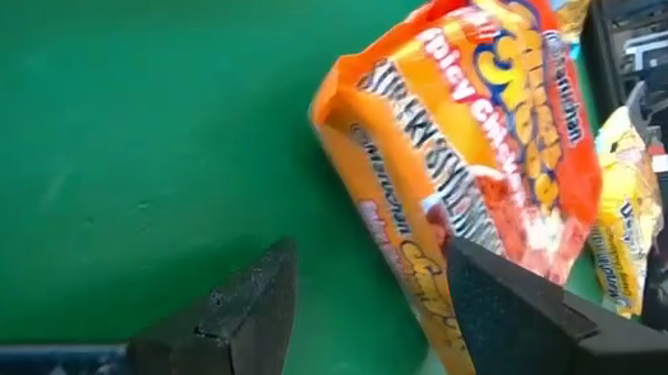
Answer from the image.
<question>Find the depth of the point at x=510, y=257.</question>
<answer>about 12.3 cm</answer>
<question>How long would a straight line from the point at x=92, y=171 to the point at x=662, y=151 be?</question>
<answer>about 50.5 cm</answer>
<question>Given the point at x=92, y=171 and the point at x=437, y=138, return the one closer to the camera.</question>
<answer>the point at x=92, y=171</answer>
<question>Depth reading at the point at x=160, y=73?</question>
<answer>about 9.8 cm</answer>
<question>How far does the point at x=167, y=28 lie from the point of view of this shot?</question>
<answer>about 10.1 cm</answer>
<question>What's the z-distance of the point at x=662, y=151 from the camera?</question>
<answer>about 41.3 cm</answer>
